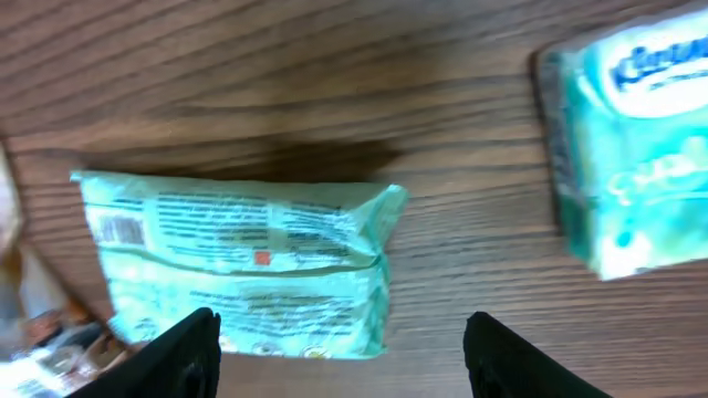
Prompt: Estimate the distance between the camera and the Kleenex pack located at (x=636, y=145). [cm]
Response: 9.9

Prompt: You're trying to reach the small barcode located at (x=120, y=231). Move left or right?
Response: left

Prompt: State the lateral offset of the Kleenex pack located at (x=636, y=145) with respect to the gripper tips. [cm]
Response: right 8.0

Prompt: Determine whether the packet located at (x=238, y=260) is within 10 centimetres of the end-effector fingertips. Answer yes or no.
Response: Yes

